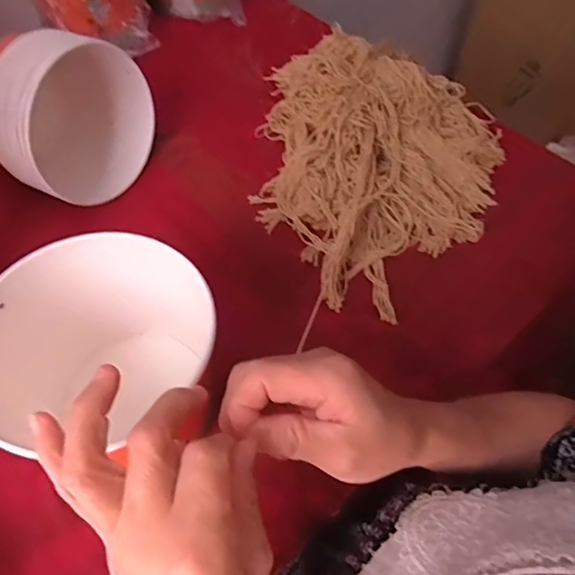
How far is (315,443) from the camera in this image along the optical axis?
0.260 m

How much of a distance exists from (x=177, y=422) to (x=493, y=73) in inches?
61.97

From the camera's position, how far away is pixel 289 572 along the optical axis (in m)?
0.460

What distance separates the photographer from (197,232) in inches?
21.33

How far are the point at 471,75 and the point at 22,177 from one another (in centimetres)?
140.7

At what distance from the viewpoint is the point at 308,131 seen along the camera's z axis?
1.890 feet

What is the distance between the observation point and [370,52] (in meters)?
0.582

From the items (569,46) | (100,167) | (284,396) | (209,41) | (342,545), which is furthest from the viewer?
(569,46)

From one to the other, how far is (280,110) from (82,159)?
245 millimetres

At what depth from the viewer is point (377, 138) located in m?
0.558

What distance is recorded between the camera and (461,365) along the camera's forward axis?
0.459 metres

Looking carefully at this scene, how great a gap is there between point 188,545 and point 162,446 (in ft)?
0.139

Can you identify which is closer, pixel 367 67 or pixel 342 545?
pixel 342 545

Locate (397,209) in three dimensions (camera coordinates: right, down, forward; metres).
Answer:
(0.122, -0.087, 0.541)

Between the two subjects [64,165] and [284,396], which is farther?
[64,165]

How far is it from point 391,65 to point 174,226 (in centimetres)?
31.4

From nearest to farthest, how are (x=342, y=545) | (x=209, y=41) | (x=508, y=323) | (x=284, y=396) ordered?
1. (x=284, y=396)
2. (x=342, y=545)
3. (x=508, y=323)
4. (x=209, y=41)

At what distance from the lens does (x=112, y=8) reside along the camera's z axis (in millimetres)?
693

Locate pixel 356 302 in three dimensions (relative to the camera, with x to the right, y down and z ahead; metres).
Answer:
(0.068, 0.015, 0.489)

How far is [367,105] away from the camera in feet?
1.781

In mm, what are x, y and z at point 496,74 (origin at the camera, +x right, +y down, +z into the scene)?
(622, -632, 1456)

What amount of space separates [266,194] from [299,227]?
65mm

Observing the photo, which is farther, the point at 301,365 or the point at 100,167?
the point at 100,167
